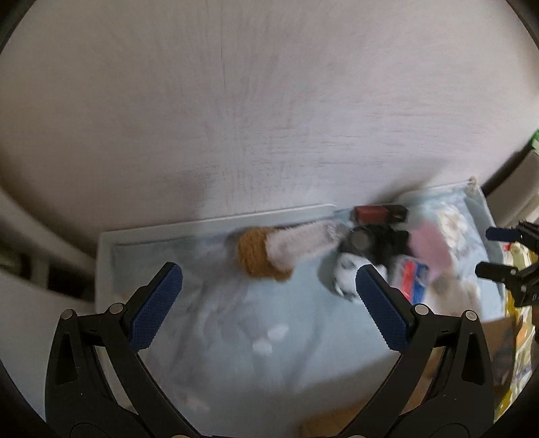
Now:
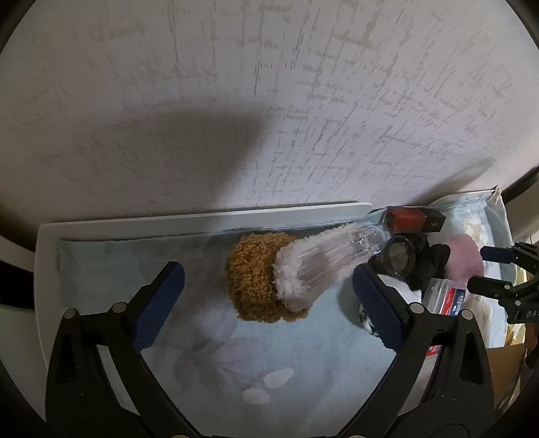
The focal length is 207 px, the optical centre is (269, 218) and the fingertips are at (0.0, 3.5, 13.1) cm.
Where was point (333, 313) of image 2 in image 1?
[313, 282]
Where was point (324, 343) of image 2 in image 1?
[309, 305]
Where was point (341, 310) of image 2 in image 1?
[320, 281]
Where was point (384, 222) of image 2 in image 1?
[354, 218]
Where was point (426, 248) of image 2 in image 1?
[388, 234]
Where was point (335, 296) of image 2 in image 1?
[313, 270]
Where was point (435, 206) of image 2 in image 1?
[400, 202]
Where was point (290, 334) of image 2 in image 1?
[283, 297]
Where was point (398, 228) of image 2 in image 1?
[363, 222]
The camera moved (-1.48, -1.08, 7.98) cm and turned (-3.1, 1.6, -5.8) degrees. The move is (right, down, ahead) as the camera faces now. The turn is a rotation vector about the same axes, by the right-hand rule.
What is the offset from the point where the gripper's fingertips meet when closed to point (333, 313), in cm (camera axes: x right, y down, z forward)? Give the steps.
Match in image 1: (313, 282)
Lens distortion: too large to triangulate
Depth by eye ≈ 15.3 cm
Right of the camera ≈ 5.3 cm
Down from the camera ≈ 7.8 cm
Offset = (right, down, depth) − fingertips = (5.3, 7.8, 15.3) − (0.0, 3.5, 13.1) = (5.3, 4.3, 2.2) cm
Between the fingers? no
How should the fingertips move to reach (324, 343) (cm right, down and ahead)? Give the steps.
Match in image 1: (309, 305)
Lens distortion: too large to triangulate
Depth by eye ≈ 14.2 cm
Right of the camera ≈ 4.4 cm
Down from the camera ≈ 10.1 cm
Offset = (right, down, depth) − fingertips = (4.4, 10.1, 14.2) − (0.0, 3.5, 13.1) = (4.4, 6.6, 1.1) cm
Between the fingers? no
